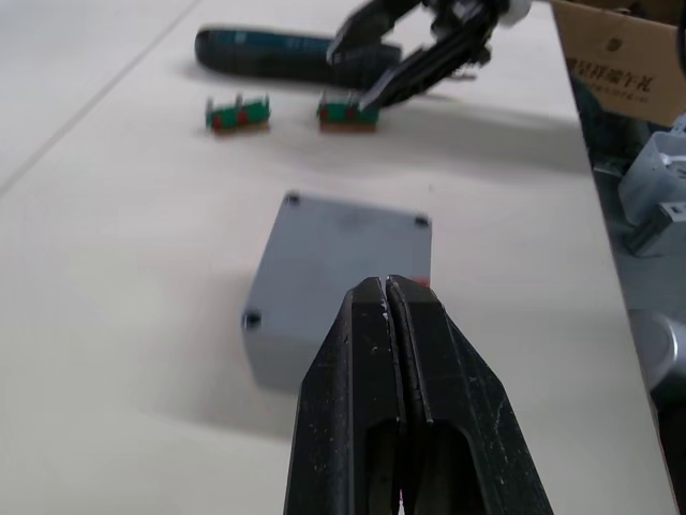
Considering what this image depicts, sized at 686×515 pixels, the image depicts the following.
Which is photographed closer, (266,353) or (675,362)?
(266,353)

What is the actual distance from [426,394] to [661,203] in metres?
1.29

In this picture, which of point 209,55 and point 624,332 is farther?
point 209,55

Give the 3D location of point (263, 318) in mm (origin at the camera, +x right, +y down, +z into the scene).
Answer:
(-31, 24, 162)

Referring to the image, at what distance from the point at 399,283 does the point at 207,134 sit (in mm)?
276

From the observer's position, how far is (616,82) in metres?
1.11

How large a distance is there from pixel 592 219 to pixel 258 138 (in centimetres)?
24.5

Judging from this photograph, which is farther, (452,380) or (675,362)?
(675,362)

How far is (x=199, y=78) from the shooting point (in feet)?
1.19

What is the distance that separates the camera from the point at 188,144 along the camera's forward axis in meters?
0.31

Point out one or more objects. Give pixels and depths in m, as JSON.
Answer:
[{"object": "lid", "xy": [345, 259], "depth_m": 0.181}]

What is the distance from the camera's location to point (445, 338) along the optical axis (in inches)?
2.69

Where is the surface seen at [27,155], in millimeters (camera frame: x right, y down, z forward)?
(-223, -71, 292)

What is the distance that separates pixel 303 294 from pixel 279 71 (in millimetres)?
256

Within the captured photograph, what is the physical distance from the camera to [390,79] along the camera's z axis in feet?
0.92

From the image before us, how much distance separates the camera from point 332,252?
0.18m

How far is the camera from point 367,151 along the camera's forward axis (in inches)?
12.28

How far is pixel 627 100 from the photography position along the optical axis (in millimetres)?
1135
